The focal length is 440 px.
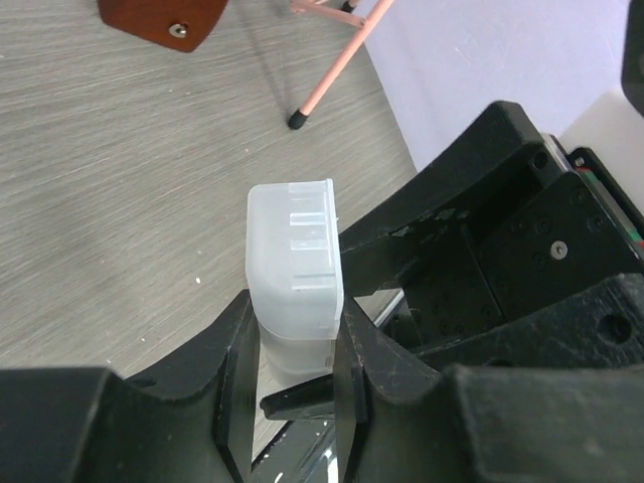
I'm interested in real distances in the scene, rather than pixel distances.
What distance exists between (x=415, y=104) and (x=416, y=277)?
2.169 feet

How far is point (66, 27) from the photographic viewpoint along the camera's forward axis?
1.265 feet

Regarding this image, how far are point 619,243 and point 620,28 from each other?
0.642 metres

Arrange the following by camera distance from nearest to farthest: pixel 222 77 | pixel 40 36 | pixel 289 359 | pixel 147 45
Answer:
1. pixel 289 359
2. pixel 40 36
3. pixel 147 45
4. pixel 222 77

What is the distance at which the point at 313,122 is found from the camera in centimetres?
62.5

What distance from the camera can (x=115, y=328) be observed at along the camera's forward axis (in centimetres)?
36.8

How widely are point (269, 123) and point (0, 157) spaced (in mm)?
308

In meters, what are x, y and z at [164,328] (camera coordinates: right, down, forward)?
(-0.149, 0.082, 0.402)

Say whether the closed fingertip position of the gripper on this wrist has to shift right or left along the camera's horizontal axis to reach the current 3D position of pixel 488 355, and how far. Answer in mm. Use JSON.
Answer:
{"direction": "right", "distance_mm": 60}

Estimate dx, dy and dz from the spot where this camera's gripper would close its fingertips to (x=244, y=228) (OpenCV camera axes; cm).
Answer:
(-7.9, -3.3, 34.6)

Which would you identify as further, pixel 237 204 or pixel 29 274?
pixel 237 204

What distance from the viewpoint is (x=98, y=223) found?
374 millimetres

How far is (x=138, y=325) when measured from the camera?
38.4 cm

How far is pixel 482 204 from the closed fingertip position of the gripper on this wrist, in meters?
0.078

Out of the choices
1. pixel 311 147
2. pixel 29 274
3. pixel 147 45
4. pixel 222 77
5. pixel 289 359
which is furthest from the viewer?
pixel 311 147

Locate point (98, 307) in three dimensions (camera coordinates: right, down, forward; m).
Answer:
(-0.192, 0.056, 0.361)

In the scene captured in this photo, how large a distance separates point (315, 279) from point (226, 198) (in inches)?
15.85

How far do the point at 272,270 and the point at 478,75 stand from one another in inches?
28.61

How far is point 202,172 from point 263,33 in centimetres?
24.0

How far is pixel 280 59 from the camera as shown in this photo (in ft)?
1.957

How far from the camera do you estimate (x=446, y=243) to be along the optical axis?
18.1 cm

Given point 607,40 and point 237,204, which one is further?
point 607,40

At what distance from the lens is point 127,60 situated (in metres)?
0.424

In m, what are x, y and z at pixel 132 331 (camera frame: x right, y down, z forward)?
(-0.170, 0.080, 0.379)

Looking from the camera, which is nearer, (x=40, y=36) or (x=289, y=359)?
(x=289, y=359)

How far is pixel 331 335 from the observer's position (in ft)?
0.368

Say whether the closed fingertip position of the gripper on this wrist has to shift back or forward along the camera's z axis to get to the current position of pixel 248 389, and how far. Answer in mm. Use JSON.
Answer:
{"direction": "back", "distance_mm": 52}
